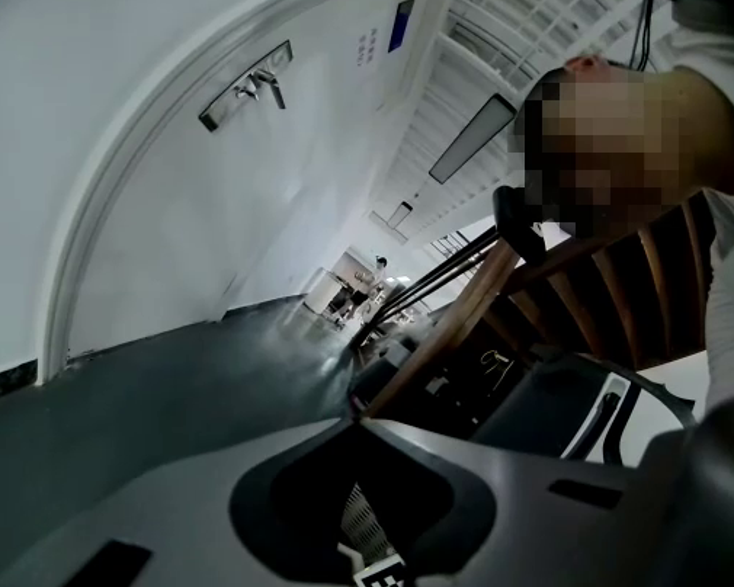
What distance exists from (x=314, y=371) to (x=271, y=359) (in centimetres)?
46.6

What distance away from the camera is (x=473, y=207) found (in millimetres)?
2569

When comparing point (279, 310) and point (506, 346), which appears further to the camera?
point (279, 310)

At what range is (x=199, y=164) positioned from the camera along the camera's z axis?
0.487m

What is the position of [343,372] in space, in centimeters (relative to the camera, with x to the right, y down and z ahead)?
(-23.9, 83.4, 218.8)

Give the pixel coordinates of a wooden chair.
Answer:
[579,292]

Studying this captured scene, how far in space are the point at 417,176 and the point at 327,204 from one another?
1716mm

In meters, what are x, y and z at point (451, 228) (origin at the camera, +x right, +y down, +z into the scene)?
(1.241, -0.961, 3.117)

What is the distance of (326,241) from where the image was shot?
284.4 centimetres

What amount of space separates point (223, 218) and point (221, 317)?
2.647 ft

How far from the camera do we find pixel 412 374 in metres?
1.292

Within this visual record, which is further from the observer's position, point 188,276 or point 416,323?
point 416,323

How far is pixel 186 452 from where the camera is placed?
1.425 ft

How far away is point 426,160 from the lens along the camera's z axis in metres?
2.493

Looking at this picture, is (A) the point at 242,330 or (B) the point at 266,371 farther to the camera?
(A) the point at 242,330

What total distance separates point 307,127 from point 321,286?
3.190 m

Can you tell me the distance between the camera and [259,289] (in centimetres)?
172.6

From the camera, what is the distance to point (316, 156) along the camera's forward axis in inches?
42.06
